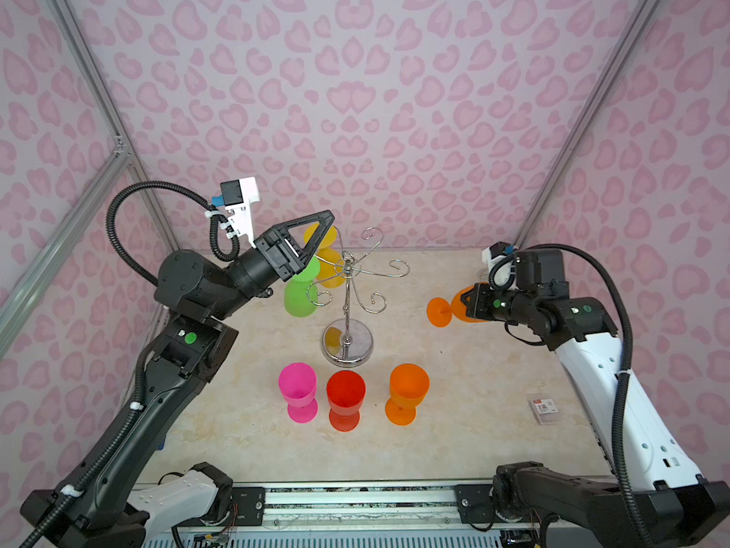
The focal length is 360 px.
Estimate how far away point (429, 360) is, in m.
0.967
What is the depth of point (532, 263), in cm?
55.6
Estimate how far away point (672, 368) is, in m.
0.722
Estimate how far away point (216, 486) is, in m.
0.638
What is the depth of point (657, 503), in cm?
36.6
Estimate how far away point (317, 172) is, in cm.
104.0
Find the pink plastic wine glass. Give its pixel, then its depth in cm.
(298, 383), 79.3 cm
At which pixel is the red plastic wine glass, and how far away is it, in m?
(346, 389), 0.752 m
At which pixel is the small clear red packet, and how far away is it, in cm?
(546, 410), 85.0 cm
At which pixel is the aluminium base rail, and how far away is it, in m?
(429, 515), 0.739 m
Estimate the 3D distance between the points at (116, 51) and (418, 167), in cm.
79.6
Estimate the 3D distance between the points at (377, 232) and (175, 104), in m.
0.688
